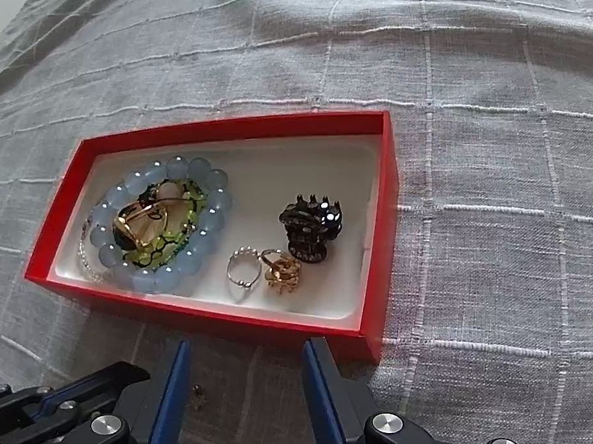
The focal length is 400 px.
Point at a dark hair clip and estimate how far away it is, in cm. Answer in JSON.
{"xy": [311, 223], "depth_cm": 15.0}
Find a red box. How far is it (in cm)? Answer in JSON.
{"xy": [314, 147], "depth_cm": 17.1}
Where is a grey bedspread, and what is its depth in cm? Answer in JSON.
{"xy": [559, 45], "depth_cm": 18.1}
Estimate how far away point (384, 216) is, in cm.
14.5
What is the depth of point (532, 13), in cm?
19.1
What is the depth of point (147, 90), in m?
0.32
